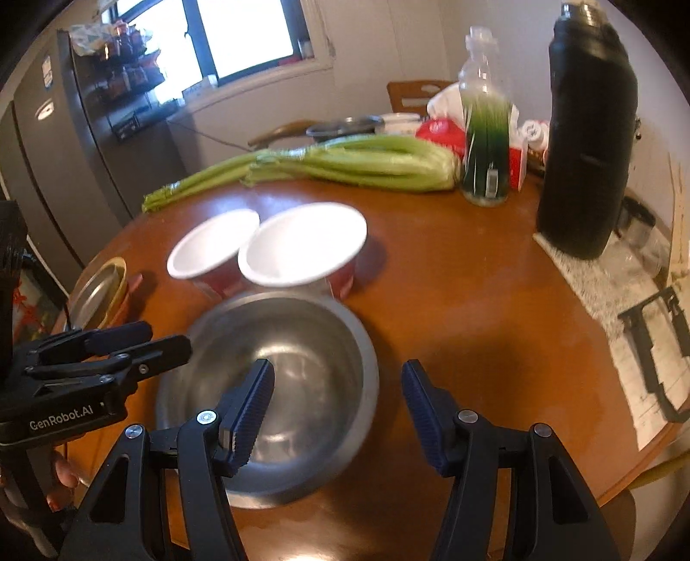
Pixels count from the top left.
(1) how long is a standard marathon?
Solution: About 42.2 km
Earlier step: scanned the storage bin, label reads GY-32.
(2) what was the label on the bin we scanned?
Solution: GY-32
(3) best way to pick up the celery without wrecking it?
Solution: Grip it gently near the thick base and support the long stalks so they don't bend or snap.
(4) Checking: how far is the point at (402, 207) from my camera right now in centimetres?
Solution: 32.1 centimeters.
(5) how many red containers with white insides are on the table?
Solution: There are two of them, side by side.
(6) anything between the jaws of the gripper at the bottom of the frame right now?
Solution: No, the jaws are open and there's nothing gripped between them.
